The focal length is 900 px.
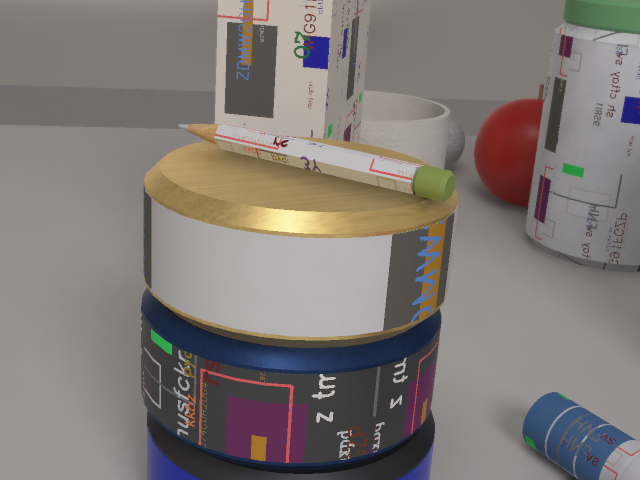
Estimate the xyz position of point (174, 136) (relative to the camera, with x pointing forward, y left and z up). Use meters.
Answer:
(0.723, 0.117, 0.083)

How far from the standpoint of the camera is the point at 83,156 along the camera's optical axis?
0.646m

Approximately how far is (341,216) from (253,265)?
0.023m

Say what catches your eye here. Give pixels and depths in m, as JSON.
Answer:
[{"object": "can", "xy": [292, 249], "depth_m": 0.207}]

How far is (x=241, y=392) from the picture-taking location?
22.1 centimetres

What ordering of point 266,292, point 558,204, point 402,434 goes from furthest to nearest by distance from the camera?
point 558,204
point 402,434
point 266,292

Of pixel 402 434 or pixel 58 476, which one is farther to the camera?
pixel 58 476

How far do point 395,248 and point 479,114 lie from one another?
15.157 ft

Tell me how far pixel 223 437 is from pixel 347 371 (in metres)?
0.036

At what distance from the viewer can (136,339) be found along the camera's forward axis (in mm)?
375

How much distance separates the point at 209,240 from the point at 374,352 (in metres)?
0.050

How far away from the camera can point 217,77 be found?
1.044 feet

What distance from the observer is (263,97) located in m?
0.317

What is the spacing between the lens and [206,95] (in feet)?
15.472

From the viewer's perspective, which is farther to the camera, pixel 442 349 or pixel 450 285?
pixel 450 285

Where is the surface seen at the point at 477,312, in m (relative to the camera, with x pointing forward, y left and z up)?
(0.426, -0.074, -0.034)

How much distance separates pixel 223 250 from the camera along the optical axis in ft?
0.693

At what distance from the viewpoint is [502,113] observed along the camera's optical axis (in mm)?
578
